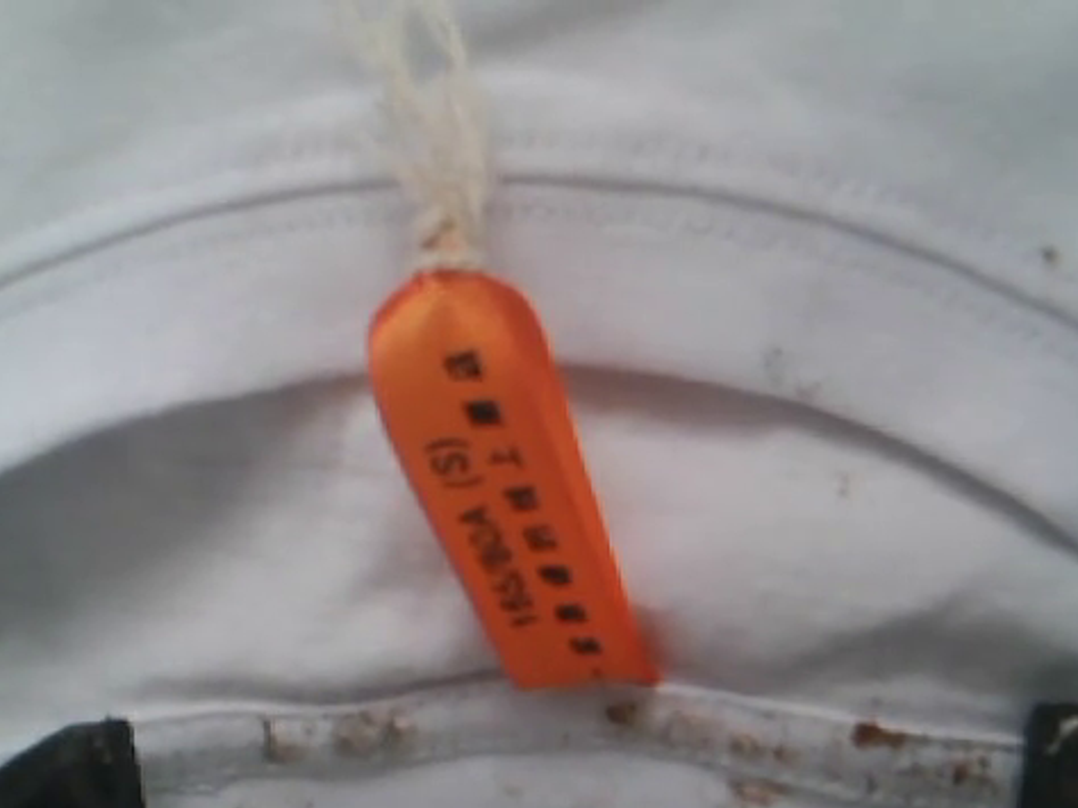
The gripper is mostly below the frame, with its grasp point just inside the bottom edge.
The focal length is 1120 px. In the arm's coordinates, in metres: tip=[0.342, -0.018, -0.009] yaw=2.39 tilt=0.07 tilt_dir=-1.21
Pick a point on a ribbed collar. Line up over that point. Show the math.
Ribbed collar: pixel (596, 786)
Going straight down, the gripper lands at: (588, 753)
Gap right in the image ≈ 0.001 m
Gap up in the image ≈ -0.004 m
Image right, in the arm's axes = (cos(yaw), sin(yaw)) = (cos(2.39), sin(2.39)) = (-0.731, 0.683)
Image up, in the arm's axes = (-sin(yaw), cos(yaw)) = (-0.683, -0.731)
Move = gap right × image right + gap up × image up = 0.001 × (-0.731, 0.683) + (-0.004) × (-0.683, -0.731) = (0.002, 0.004) m
New position = tip + move = (0.342, -0.018) + (0.002, 0.004) = (0.344, -0.014) m
Distance to move = √(0.002² + 0.004²) = 0.004 m
Lined up before the move (within 0.02 m)? 0.004 < 0.02, so yes
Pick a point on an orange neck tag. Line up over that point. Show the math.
Orange neck tag: pixel (508, 488)
Going straight down, the gripper lands at: (588, 753)
Gap right in the image ≈ -0.007 m
Gap up in the image ≈ 0.036 m
Image right, in the arm's axes = (cos(yaw), sin(yaw)) = (cos(2.39), sin(2.39)) = (-0.731, 0.683)
Image up, in the arm's axes = (-sin(yaw), cos(yaw)) = (-0.683, -0.731)
Move = gap right × image right + gap up × image up = -0.007 × (-0.731, 0.683) + 0.036 × (-0.683, -0.731) = (-0.019, -0.031) m
New position = tip + move = (0.342, -0.018) + (-0.019, -0.031) = (0.323, -0.049) m
Distance to move = √((-0.019)² + (-0.031)²) = 0.036 m
Lined up before the move (within 0.02 m)? 0.036 ≥ 0.02, so no
